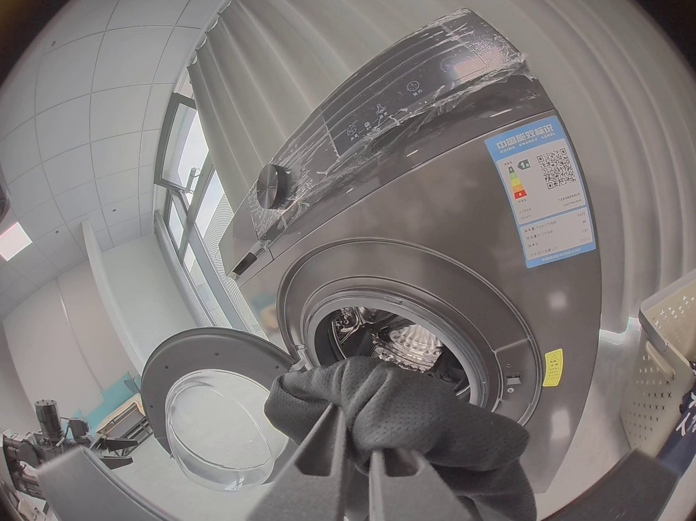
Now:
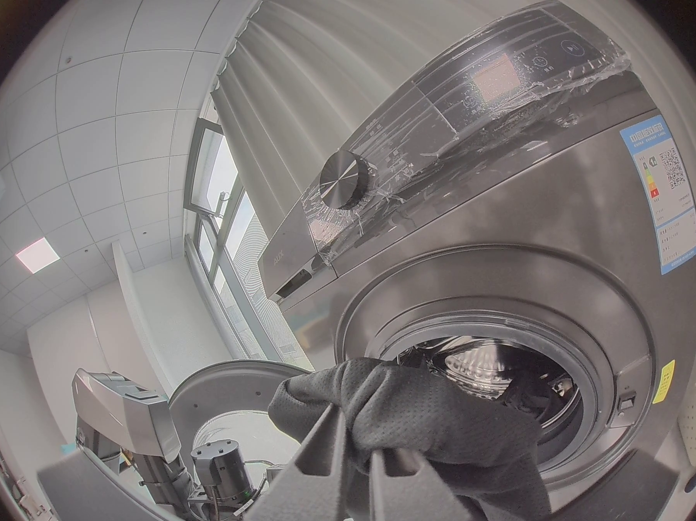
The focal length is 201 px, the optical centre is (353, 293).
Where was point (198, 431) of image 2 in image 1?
[169, 390]
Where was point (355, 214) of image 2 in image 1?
[279, 213]
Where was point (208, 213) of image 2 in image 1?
[179, 188]
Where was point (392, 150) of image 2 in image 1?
[302, 166]
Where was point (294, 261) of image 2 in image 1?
[243, 245]
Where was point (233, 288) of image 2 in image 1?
[203, 265]
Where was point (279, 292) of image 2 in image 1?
[234, 270]
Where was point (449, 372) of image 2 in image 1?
[391, 344]
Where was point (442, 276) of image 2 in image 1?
[340, 261]
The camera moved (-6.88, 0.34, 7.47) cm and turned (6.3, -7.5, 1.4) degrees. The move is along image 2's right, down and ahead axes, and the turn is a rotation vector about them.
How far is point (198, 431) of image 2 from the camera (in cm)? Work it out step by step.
Match in image 1: (169, 390)
Lens distortion: too large to triangulate
Depth: about 26.9 cm
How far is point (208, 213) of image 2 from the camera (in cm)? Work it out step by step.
Match in image 1: (179, 188)
Lens distortion: too large to triangulate
Depth: about 236.8 cm
